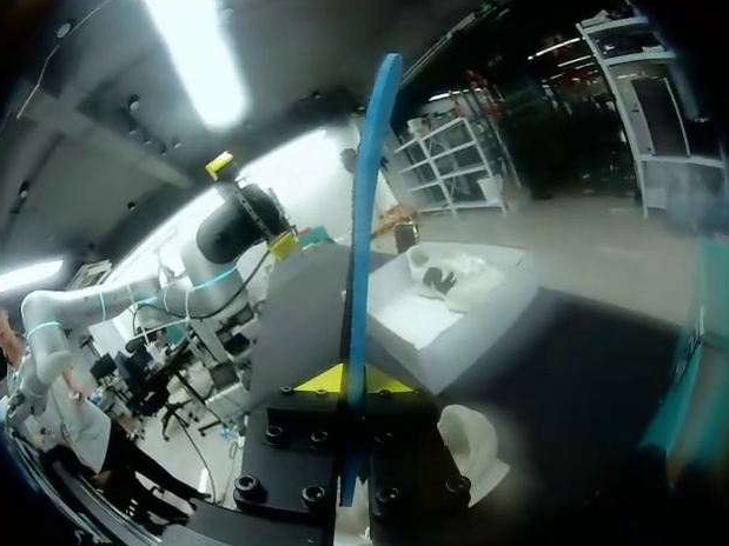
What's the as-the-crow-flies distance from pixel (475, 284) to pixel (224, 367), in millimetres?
1917 mm
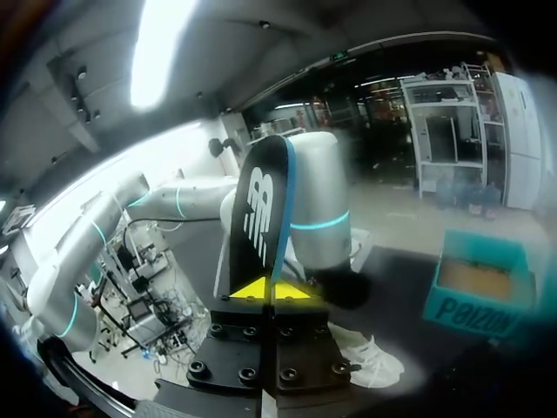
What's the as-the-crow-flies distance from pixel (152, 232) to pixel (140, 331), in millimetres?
2728 mm
